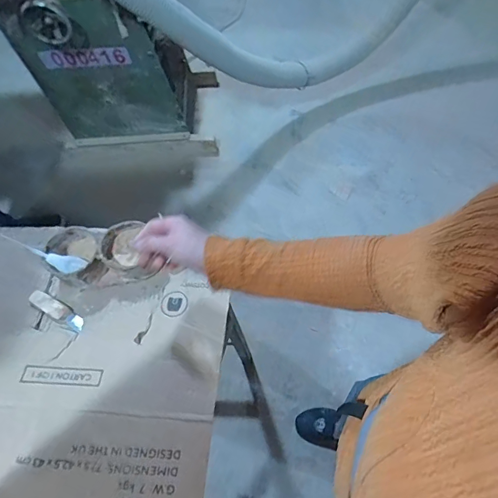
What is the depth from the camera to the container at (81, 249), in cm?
60.3
